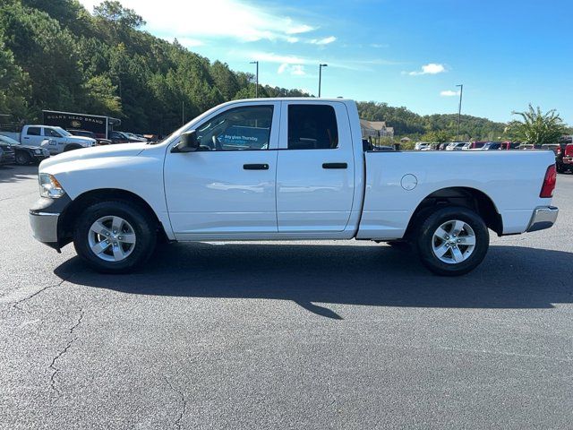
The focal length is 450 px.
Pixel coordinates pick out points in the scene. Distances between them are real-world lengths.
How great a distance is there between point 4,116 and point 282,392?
3602 centimetres

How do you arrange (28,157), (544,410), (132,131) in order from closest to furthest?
(544,410) < (28,157) < (132,131)

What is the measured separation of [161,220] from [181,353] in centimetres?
210

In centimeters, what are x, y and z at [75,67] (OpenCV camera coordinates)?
(-2011, -1405, 4322)

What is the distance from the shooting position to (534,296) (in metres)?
4.95

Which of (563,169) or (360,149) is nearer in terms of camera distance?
(360,149)

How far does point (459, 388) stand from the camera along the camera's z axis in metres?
3.12

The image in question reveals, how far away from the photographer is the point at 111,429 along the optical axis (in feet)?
8.57

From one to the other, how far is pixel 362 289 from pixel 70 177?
3513 millimetres

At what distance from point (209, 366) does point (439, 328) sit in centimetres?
208

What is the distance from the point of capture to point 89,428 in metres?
2.61

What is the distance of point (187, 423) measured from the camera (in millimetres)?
2686

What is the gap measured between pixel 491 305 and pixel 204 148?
3.56 metres

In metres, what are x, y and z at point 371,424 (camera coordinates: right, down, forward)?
(0.51, 1.25, 2.71)

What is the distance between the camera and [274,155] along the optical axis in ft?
17.1

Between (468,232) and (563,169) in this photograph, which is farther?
(563,169)

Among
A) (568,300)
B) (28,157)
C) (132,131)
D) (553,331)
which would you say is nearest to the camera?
(553,331)

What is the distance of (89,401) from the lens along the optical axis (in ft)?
9.43

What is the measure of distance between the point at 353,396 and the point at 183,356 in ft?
4.35

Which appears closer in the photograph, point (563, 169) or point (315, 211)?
point (315, 211)

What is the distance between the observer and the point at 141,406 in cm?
284

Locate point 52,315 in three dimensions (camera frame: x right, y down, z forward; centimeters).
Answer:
(-215, 92, 415)

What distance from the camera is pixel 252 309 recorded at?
442 cm
